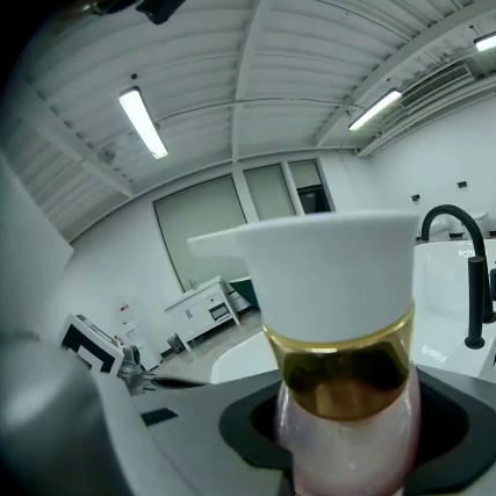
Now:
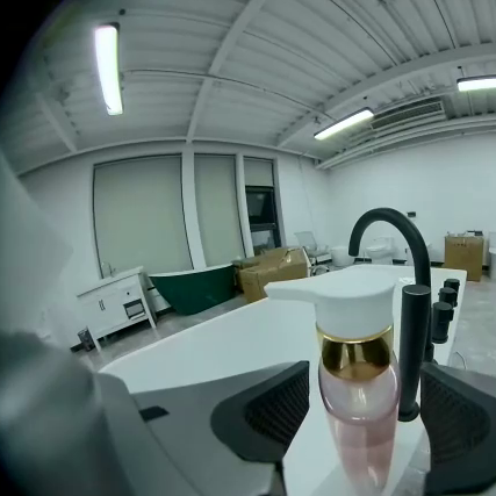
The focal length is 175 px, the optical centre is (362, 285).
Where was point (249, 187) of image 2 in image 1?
[300, 189]
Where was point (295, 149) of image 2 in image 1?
[333, 144]
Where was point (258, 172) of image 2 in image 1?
[305, 173]
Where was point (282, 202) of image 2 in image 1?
[333, 196]
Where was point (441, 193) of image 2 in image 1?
[489, 157]
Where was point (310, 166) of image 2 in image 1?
[351, 156]
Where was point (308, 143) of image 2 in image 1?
[344, 135]
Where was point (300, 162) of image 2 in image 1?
[340, 155]
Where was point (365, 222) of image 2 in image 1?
[432, 215]
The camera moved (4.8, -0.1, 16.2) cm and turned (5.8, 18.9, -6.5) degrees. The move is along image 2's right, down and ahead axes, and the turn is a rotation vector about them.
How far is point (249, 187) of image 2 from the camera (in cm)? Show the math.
In image 1: (300, 189)
Lens distortion: too large to triangulate
Depth by eye ≈ 295.4 cm
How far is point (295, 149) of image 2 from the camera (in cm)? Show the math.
In image 1: (333, 144)
Lens distortion: too large to triangulate
Depth by eye ≈ 318.4 cm
